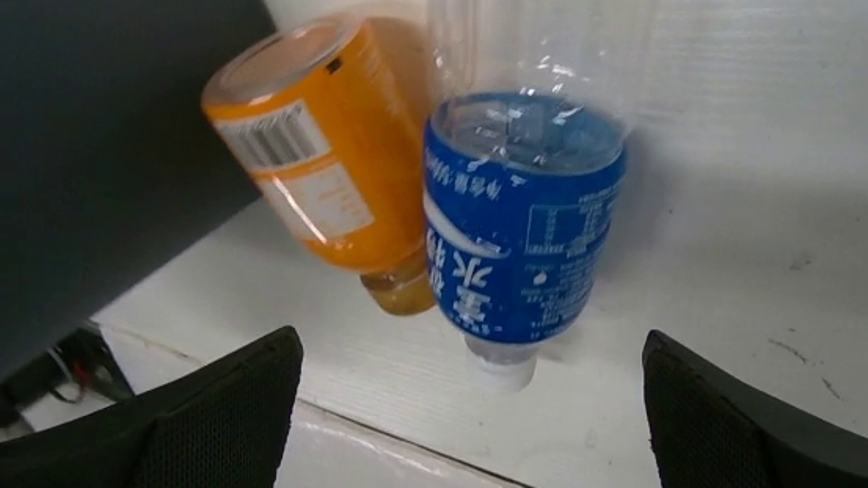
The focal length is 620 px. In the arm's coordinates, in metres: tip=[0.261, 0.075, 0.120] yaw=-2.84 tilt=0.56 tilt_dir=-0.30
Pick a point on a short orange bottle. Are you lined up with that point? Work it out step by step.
Short orange bottle: pixel (325, 162)
Going straight down, the gripper lands at: (554, 247)
Offset right in the picture ≈ -0.079 m
Offset up in the picture ≈ 0.015 m
Picture right, in the arm's axes = (cos(yaw), sin(yaw)) = (cos(-2.84), sin(-2.84)) = (-0.955, -0.297)
Picture up, in the arm's axes = (-sin(yaw), cos(yaw)) = (0.297, -0.955)
Move = offset right * picture right + offset up * picture up = -0.079 * (-0.955, -0.297) + 0.015 * (0.297, -0.955) = (0.080, 0.009) m
New position = tip + move = (0.261, 0.075) + (0.080, 0.009) = (0.341, 0.084) m
Distance to move = sqrt(0.080^2 + 0.009^2) = 0.081 m
Lined up (within 0.02 m)? 0.081 >= 0.02, so no
